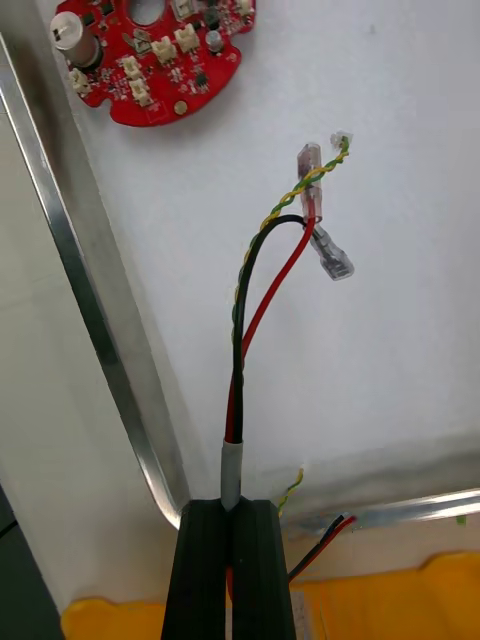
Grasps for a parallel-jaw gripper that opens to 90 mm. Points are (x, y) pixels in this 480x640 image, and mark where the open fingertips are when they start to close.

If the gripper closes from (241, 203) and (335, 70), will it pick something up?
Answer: No

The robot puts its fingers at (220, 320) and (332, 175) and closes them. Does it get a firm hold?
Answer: Yes

